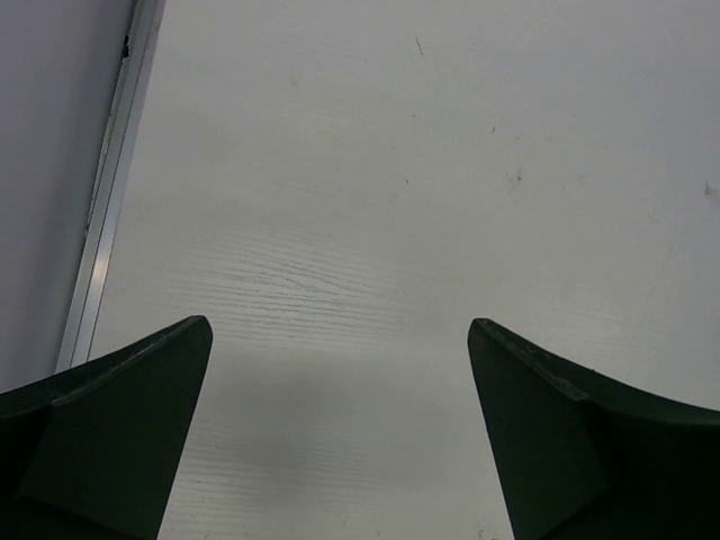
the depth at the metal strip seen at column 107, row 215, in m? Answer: 0.292 m
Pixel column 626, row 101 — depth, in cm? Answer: 38.7 cm
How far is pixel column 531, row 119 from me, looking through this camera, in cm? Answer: 36.4 cm
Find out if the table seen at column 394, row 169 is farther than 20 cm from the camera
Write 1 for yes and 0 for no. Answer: 1
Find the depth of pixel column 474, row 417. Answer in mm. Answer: 320 mm
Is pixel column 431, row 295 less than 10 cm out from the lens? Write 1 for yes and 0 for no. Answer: 0
